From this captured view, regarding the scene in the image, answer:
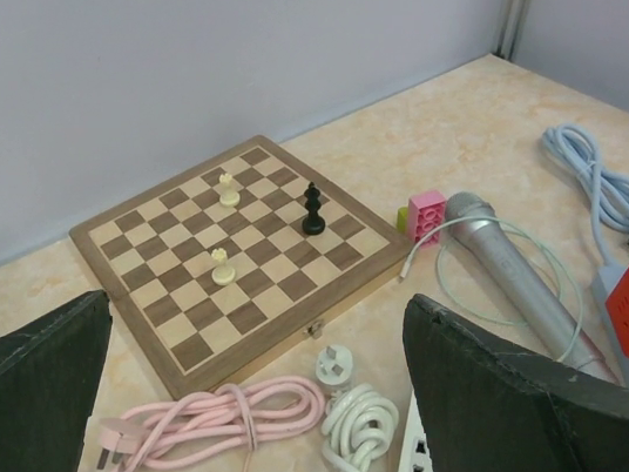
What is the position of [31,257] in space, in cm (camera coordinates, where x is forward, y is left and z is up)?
(58.5, 34.9, -2.7)

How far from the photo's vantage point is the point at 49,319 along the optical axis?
11.1cm

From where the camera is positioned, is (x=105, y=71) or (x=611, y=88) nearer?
(x=105, y=71)

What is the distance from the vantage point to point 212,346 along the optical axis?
0.462m

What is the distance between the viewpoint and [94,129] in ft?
1.899

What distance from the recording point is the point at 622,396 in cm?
8.3

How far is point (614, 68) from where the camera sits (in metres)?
0.794

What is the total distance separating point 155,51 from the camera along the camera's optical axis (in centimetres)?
57.0

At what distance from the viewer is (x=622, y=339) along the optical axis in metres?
0.451

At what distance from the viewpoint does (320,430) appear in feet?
1.408

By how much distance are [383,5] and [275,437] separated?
0.590 m

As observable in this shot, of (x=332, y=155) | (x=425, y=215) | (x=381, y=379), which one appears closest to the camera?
(x=381, y=379)

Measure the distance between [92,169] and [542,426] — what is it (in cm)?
62.0

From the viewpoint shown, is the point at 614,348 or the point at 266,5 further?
the point at 266,5

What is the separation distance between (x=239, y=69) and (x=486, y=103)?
36.9cm

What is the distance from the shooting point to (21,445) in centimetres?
8.9

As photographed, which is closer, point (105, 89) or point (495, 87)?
point (105, 89)

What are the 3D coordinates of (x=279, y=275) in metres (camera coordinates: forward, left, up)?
(0.523, 0.037, -0.040)

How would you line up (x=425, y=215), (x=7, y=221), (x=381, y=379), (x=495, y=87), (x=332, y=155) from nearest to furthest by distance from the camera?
(x=381, y=379)
(x=425, y=215)
(x=7, y=221)
(x=332, y=155)
(x=495, y=87)

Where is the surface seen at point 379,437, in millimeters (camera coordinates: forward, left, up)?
(378, -46, -148)

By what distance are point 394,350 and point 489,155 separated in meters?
0.329

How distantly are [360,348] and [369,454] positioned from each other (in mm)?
122

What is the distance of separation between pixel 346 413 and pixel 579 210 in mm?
381
